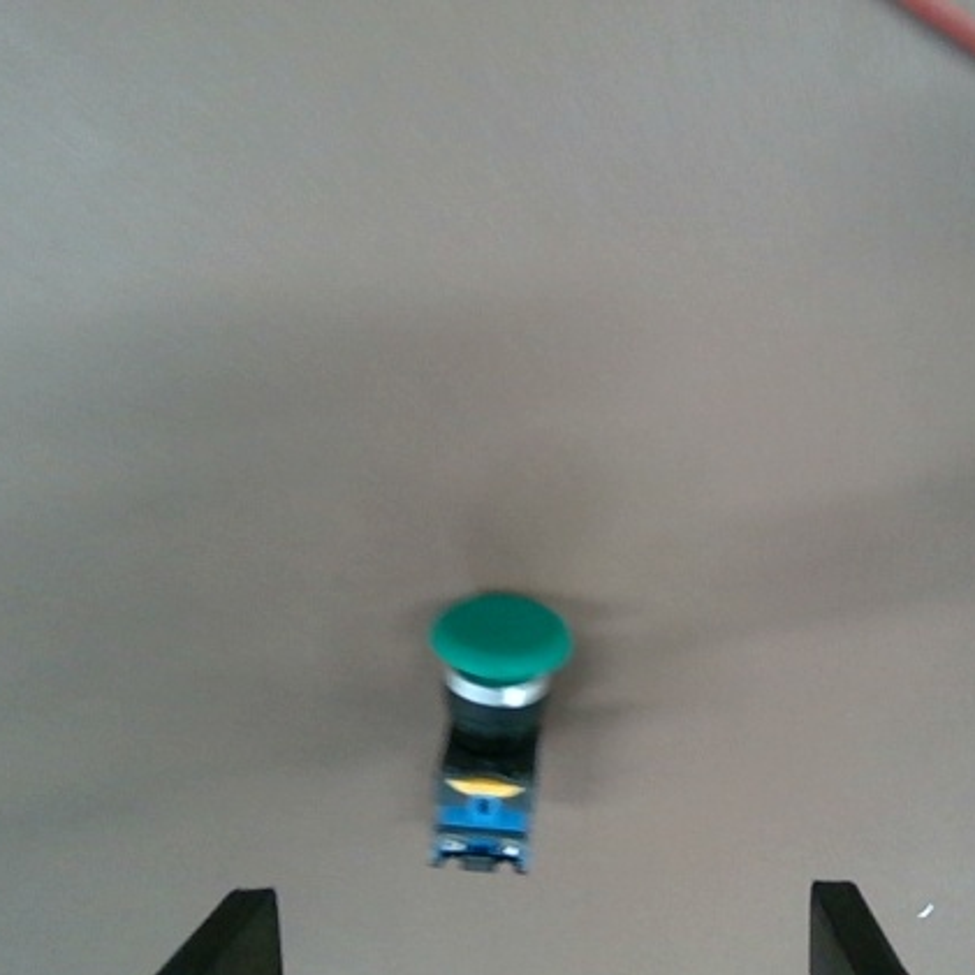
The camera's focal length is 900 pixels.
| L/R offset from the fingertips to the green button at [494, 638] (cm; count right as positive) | -2.0 |
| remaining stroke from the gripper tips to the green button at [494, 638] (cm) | 8.4 |
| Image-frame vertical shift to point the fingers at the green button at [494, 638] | up |
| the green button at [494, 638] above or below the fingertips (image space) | above |
